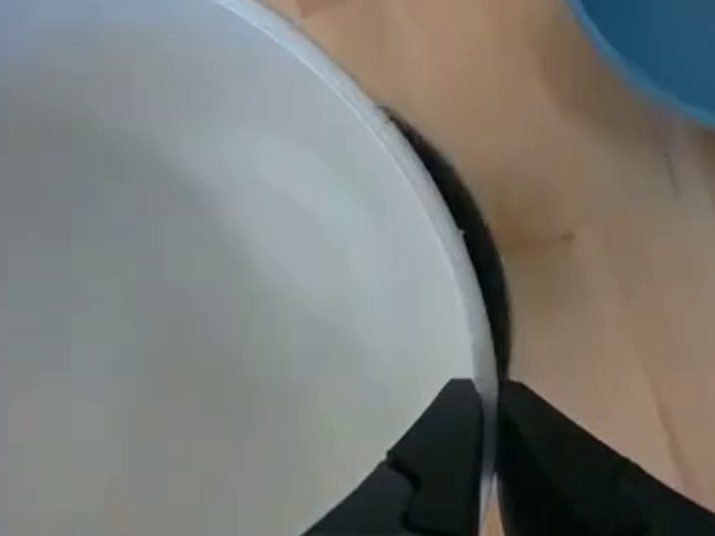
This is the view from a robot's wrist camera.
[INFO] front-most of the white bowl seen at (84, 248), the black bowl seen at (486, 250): the white bowl
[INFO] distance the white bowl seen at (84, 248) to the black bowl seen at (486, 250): 0.163m
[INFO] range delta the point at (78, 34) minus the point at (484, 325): 0.024m
